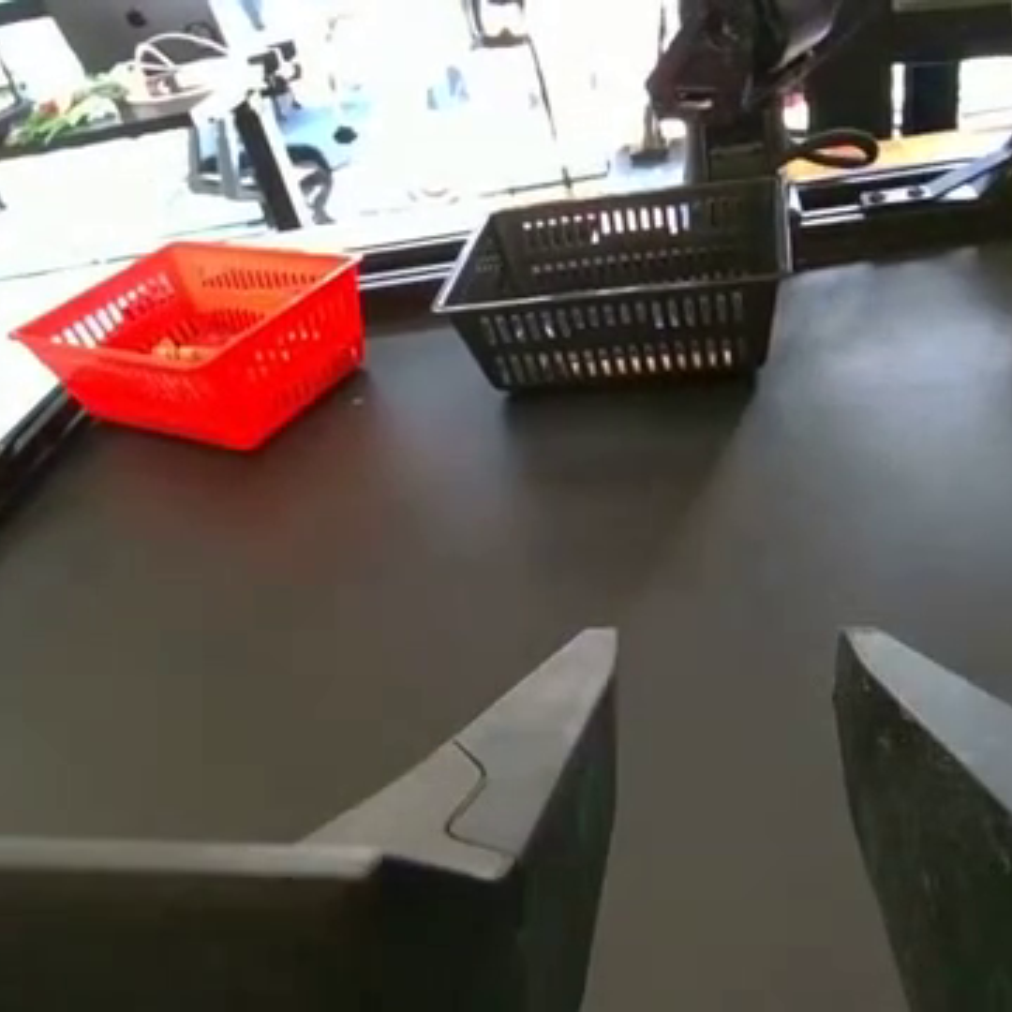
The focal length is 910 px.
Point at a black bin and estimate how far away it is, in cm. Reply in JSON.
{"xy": [653, 296], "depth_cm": 38.4}
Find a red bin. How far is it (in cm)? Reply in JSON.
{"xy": [209, 378], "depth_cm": 39.8}
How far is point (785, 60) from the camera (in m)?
0.445
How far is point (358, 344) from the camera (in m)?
0.475
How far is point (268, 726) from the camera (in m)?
0.294
